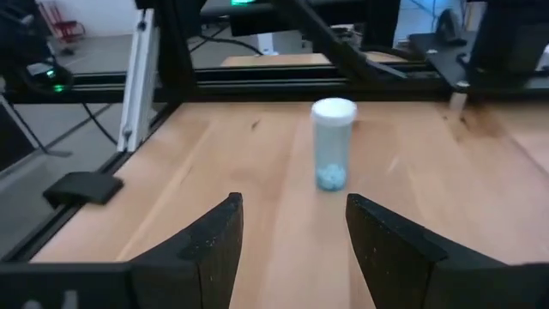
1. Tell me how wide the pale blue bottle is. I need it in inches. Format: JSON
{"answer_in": 0.9}
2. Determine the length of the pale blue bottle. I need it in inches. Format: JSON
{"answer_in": 2.5}
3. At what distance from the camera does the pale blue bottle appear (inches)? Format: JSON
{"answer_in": 6.6}
